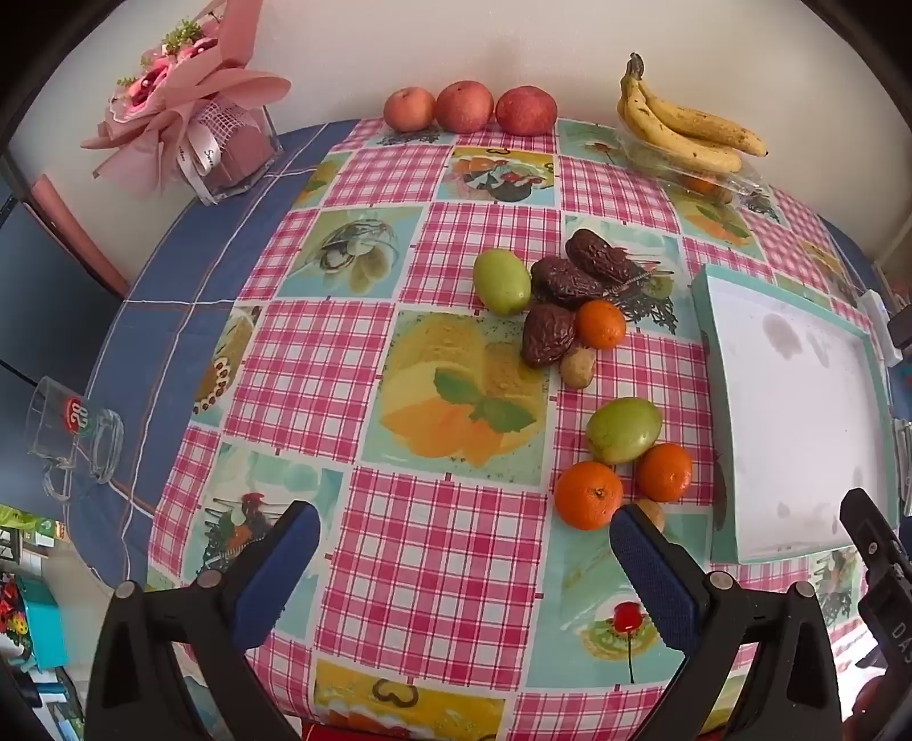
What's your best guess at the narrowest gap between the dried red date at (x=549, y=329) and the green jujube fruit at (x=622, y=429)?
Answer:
4.3 centimetres
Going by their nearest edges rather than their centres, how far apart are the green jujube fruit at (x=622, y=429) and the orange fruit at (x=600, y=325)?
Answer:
4.1 centimetres
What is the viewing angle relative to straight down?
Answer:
26 degrees
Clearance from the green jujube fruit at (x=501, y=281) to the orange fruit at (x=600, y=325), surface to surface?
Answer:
3.3 centimetres
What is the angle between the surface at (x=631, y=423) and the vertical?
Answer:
87 degrees
